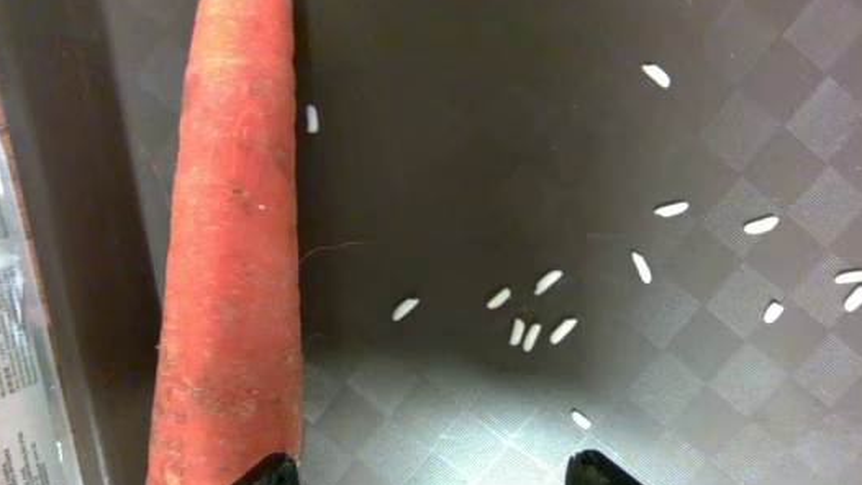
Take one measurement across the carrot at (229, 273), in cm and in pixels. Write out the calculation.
Physical span ≈ 2.3 cm
Edge pixels: (168, 268), (297, 280)
Span in the image = √((297 - 168)² + (280 - 268)²) = 130 px
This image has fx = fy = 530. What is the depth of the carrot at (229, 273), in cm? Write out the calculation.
Distance from the camera = focal length · physical span / span in the image = 530 · 2.3 / 130 = 9.4 cm
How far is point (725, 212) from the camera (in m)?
0.110
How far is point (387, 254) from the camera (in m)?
0.114
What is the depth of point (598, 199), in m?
0.110
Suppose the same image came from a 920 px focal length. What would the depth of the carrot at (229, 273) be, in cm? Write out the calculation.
Distance from the camera = focal length · physical span / span in the image = 920 · 2.3 / 130 = 16.3 cm
